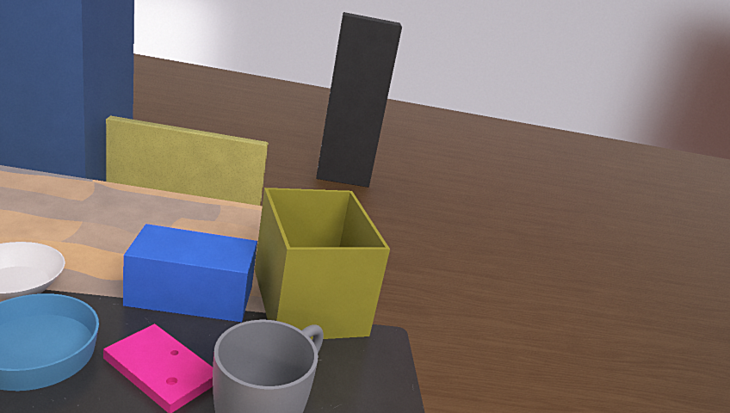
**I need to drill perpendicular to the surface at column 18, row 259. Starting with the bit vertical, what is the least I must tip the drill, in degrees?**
about 51°

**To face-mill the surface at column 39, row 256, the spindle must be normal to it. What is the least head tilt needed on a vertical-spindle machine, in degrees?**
about 54°

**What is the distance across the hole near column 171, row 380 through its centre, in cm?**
about 1.0 cm

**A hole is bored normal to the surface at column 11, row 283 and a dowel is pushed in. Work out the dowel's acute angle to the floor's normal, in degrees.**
about 0°

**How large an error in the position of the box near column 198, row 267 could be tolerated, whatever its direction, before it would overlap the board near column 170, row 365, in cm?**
about 3.5 cm

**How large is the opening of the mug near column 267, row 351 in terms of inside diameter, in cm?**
about 7.9 cm

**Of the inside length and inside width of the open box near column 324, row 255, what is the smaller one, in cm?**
about 10.0 cm

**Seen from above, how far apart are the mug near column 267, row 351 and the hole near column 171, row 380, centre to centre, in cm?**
about 8.2 cm

